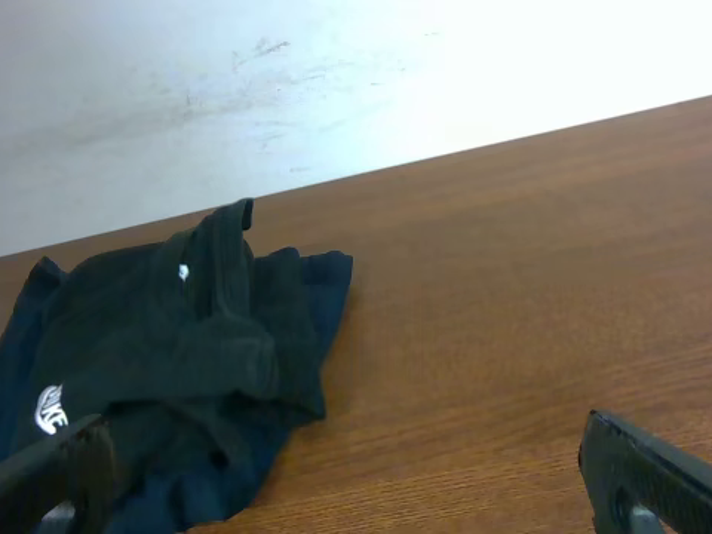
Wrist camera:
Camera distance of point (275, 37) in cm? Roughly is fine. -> 53
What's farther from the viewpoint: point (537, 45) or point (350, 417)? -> point (537, 45)
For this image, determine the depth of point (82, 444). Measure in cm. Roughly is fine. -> 8
